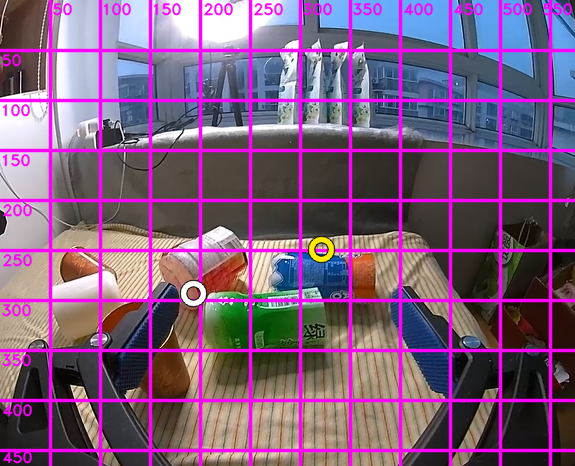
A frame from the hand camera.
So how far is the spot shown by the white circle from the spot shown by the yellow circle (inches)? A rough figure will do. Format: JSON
{"answer_in": 9}
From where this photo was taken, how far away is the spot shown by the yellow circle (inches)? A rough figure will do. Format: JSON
{"answer_in": 16}
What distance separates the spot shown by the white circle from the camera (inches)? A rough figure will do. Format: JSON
{"answer_in": 11}
